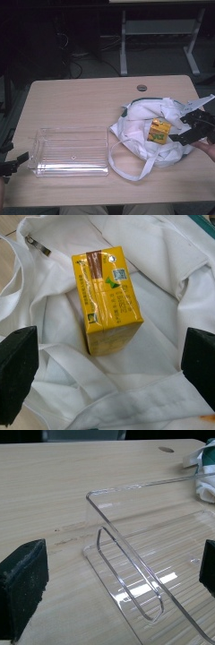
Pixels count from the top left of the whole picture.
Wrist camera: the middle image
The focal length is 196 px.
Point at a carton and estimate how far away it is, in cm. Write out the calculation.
Location: (108, 297)
Edge pixels: (81, 306), (134, 296)
Apparent size = sqrt((134 - 81)^2 + (306 - 296)^2) = 54 px
True size: about 3.8 cm
Depth = focal length * true size / apparent size = 196 * 3.8 / 54 = 13.8 cm
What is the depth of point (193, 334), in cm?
8.7
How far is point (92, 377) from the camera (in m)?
0.181
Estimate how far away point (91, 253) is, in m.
0.149
